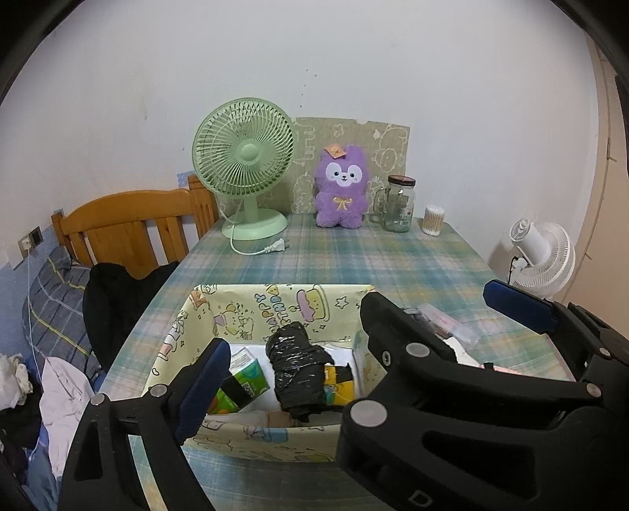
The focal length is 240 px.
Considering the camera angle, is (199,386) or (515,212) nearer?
(199,386)

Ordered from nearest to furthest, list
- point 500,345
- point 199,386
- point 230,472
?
1. point 199,386
2. point 230,472
3. point 500,345

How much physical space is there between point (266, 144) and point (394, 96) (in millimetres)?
393

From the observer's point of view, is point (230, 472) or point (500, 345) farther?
point (500, 345)

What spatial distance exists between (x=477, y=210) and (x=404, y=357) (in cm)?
84.9

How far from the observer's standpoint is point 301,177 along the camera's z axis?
2.110 ft

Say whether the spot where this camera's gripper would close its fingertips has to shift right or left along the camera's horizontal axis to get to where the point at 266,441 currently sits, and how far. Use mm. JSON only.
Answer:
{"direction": "left", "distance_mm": 32}

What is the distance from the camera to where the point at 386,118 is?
0.542m

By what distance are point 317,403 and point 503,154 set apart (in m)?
0.893

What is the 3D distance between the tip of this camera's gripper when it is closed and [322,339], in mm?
155

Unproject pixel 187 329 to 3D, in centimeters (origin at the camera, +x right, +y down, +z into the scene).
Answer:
(-12.7, 5.4, 20.8)

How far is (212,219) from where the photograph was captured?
2.188 ft

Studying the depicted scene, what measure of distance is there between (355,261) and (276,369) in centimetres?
31.6

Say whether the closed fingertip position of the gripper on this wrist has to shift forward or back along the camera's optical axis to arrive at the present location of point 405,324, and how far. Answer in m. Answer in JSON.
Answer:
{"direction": "back", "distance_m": 0.052}

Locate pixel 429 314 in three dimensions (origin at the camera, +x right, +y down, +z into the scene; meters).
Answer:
(0.159, 0.056, 0.315)

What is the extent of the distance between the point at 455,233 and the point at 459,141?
29.2 centimetres

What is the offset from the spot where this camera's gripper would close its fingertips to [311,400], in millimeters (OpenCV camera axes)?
(-4, 70, 52)

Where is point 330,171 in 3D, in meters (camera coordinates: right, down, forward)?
(0.033, -0.258, 0.566)

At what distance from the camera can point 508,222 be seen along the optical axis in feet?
2.272

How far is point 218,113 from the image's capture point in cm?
34.9

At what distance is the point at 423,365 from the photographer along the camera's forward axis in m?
0.056

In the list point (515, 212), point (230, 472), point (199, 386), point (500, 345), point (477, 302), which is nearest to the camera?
point (199, 386)

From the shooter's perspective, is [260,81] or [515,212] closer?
[260,81]

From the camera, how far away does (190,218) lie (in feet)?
2.253

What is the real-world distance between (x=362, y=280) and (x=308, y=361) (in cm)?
24.6

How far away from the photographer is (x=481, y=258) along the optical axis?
0.506 meters

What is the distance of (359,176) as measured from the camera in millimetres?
569
